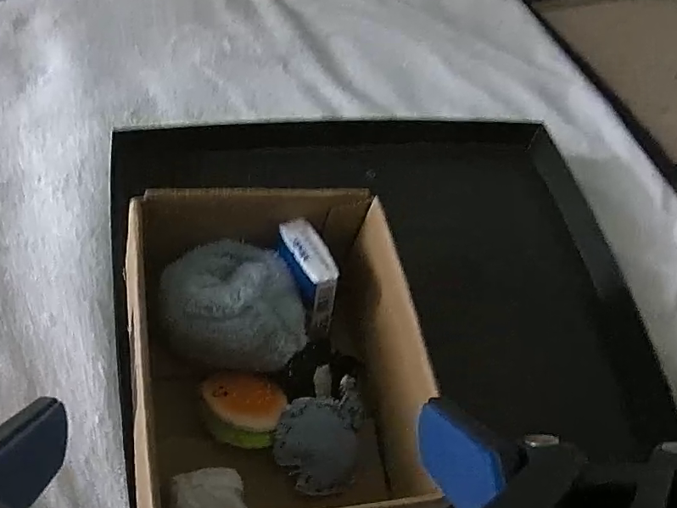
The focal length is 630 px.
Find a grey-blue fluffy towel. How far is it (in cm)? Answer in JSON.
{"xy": [226, 306], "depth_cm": 34.7}
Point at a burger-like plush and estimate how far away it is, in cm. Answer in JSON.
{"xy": [241, 410], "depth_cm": 35.1}
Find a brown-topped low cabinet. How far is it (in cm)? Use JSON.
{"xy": [676, 73], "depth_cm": 71.3}
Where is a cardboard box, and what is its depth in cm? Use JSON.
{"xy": [400, 319], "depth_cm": 34.8}
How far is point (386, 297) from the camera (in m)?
0.368
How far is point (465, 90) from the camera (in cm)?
63.2
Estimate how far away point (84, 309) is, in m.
0.429
